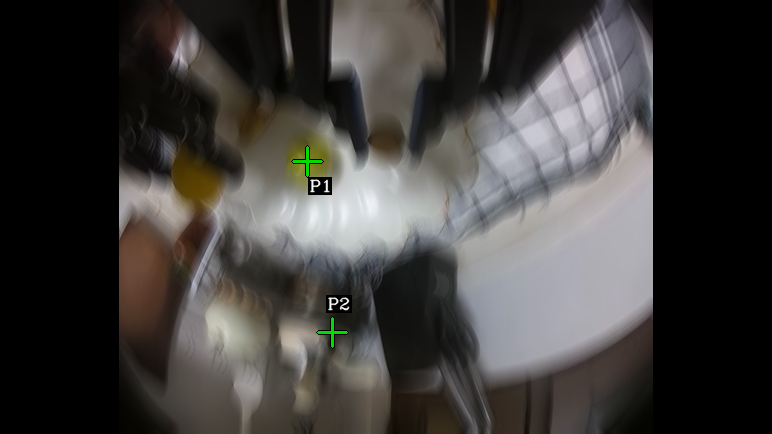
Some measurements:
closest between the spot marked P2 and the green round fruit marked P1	The green round fruit marked P1.
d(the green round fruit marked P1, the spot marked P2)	35.1 cm.
